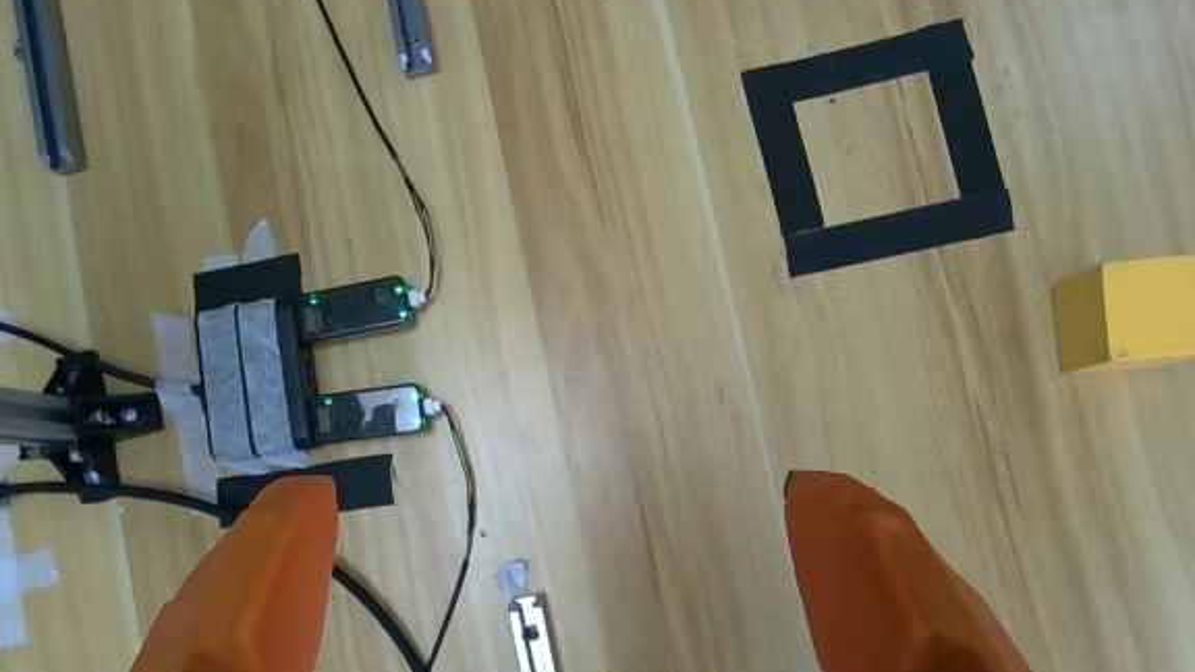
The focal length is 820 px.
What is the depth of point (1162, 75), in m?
0.363
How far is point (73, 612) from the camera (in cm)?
40.7
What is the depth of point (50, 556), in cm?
40.9
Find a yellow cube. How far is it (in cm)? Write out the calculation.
Position in the image: (1123, 314)
Opposite edges: (1121, 260), (1130, 365)
Size in the image = sqrt((1130 - 1121)^2 + (365 - 260)^2) = 105 px
Actual size ≈ 4.3 cm
Distance = focal length * actual size / size in the image = 820 * 4.3 / 105 = 33.6 cm
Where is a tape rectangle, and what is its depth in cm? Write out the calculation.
Position in the image: (895, 241)
Opposite edges: (767, 178), (989, 123)
Size in the image = sqrt((989 - 767)^2 + (178 - 123)^2) = 229 px
Actual size ≈ 10.3 cm
Distance = focal length * actual size / size in the image = 820 * 10.3 / 229 = 36.9 cm
